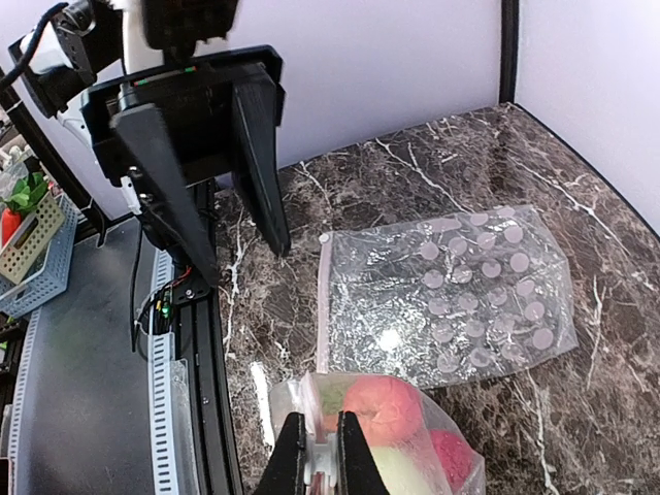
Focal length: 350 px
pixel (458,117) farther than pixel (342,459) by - 0.621 m
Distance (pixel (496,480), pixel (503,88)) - 0.795 m
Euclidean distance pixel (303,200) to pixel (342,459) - 0.574 m
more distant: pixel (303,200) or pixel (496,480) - Pixel (303,200)
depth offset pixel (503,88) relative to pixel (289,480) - 0.645 m
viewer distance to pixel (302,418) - 0.087 m
